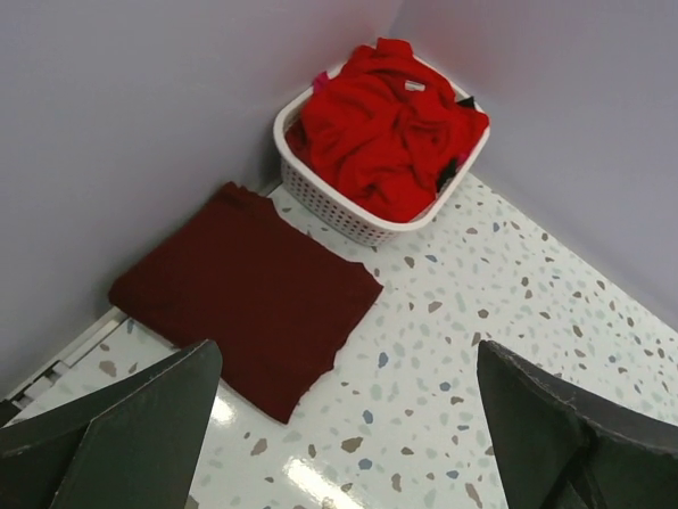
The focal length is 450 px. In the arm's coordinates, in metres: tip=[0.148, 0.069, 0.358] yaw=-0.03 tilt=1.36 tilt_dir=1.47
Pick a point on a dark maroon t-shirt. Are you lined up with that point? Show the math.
Dark maroon t-shirt: pixel (244, 296)
Going straight down, the gripper lands at: (242, 464)
Gap right in the picture ~ -0.023 m
Gap up in the picture ~ 0.175 m
Picture right, in the arm's axes = (cos(yaw), sin(yaw)) = (cos(-0.03), sin(-0.03)) = (1.000, -0.030)
Picture up, in the arm's axes = (-sin(yaw), cos(yaw)) = (0.030, 1.000)
Move = gap right * picture right + gap up * picture up = -0.023 * (1.000, -0.030) + 0.175 * (0.030, 1.000) = (-0.018, 0.176) m
Target = tip + move = (0.148, 0.069) + (-0.018, 0.176) = (0.130, 0.245) m
Distance to move = sqrt((-0.018)**2 + 0.176**2) = 0.177 m
Lined up (within 0.02 m)? 0.177 >= 0.02, so no
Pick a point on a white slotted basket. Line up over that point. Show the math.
White slotted basket: pixel (341, 211)
Going straight down, the gripper lands at: (242, 464)
Gap right in the picture ~ 0.079 m
Gap up in the picture ~ 0.300 m
Picture right, in the arm's axes = (cos(yaw), sin(yaw)) = (cos(-0.03), sin(-0.03)) = (1.000, -0.030)
Picture up, in the arm's axes = (-sin(yaw), cos(yaw)) = (0.030, 1.000)
Move = gap right * picture right + gap up * picture up = 0.079 * (1.000, -0.030) + 0.300 * (0.030, 1.000) = (0.088, 0.298) m
Target = tip + move = (0.148, 0.069) + (0.088, 0.298) = (0.236, 0.367) m
Distance to move = sqrt(0.088**2 + 0.298**2) = 0.311 m
Lined up already (within 0.02 m)? 0.311 >= 0.02, so no
